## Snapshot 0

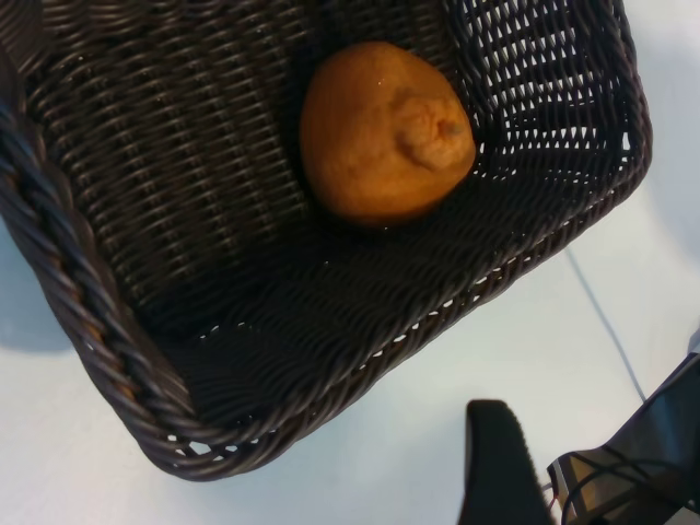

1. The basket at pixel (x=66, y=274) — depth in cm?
Maybe 15.9cm.
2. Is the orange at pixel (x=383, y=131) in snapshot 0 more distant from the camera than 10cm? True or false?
True.
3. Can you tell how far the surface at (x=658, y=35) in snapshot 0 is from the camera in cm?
That's 46.7cm.
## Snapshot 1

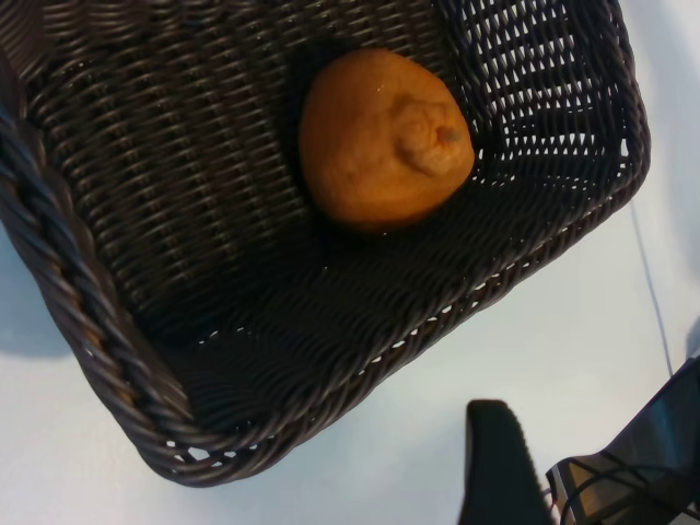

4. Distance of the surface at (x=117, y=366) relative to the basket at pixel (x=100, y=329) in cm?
Looks like 1.2cm.
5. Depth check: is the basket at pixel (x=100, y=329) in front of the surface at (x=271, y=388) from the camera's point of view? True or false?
True.
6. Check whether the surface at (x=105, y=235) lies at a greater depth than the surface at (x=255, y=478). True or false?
False.
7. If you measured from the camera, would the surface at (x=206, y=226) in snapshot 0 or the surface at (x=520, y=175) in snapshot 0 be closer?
The surface at (x=206, y=226) in snapshot 0 is nearer the lens.
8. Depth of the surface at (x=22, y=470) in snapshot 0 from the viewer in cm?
Estimated at 21.9cm.
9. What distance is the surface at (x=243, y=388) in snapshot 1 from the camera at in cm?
The camera is 20.4cm from the surface at (x=243, y=388) in snapshot 1.
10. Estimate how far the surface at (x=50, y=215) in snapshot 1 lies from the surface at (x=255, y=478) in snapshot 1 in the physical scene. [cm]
roughly 17.6cm
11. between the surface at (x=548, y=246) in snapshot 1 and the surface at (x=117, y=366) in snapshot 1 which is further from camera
Farther: the surface at (x=548, y=246) in snapshot 1
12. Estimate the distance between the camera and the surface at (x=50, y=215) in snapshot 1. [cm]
Approximately 15.8cm.
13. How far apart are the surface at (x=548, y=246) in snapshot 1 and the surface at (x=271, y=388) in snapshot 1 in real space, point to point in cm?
~13.8cm
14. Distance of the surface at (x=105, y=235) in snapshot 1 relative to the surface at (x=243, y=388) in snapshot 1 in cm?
It comes to 8.4cm.
